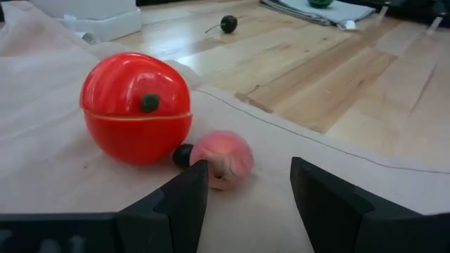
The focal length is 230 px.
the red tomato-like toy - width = 5.6 cm.
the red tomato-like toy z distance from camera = 10.6 cm.
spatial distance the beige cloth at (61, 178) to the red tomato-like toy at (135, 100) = 5.9 cm.
